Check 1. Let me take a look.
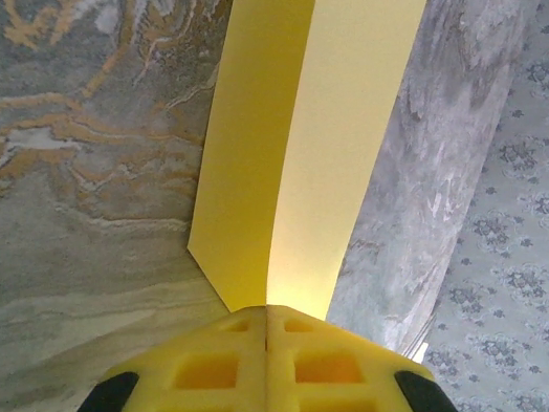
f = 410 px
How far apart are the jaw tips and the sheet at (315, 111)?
The distance separating the sheet at (315, 111) from the fingertips is 2.0 inches.

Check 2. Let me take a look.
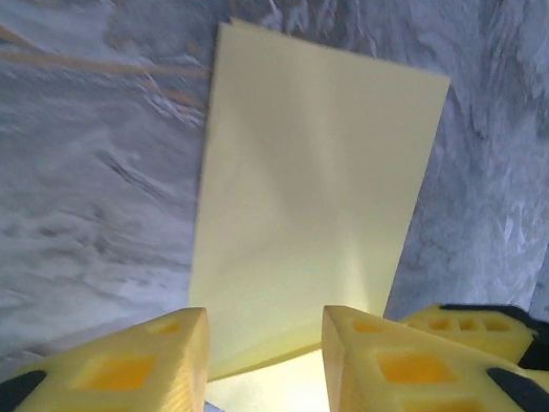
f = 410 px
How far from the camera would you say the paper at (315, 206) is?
The z-distance from the camera to the paper at (315, 206) is 5.8 inches.

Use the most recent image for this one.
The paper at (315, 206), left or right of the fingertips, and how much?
The left-right offset of the paper at (315, 206) with respect to the end effector is 0.7 inches right.

